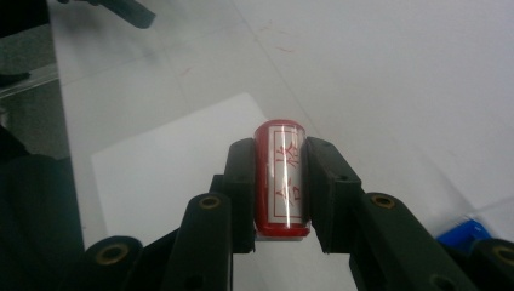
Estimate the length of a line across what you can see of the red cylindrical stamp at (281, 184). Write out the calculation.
Actual size ≈ 4.1 cm
Edges: (280, 120), (282, 238)
Size in the image = √((282 − 280)² + (238 − 120)²) = 118 px
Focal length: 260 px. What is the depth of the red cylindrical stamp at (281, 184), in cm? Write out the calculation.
Distance = focal length × actual size ÷ size in the image = 260 × 4.1 ÷ 118 = 9.0 cm
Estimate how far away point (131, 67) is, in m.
0.263
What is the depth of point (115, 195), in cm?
20.4
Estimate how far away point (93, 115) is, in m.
0.238
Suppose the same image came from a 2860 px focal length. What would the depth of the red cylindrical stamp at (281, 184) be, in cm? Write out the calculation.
Distance = focal length × actual size ÷ size in the image = 2860 × 4.1 ÷ 118 = 99.4 cm
